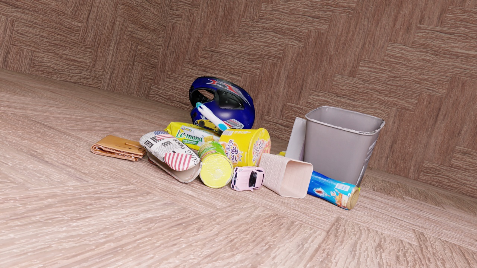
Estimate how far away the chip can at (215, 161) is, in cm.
79.9
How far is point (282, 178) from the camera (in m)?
0.814
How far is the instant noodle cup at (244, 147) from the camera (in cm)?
96.4
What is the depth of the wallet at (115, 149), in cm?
77.6
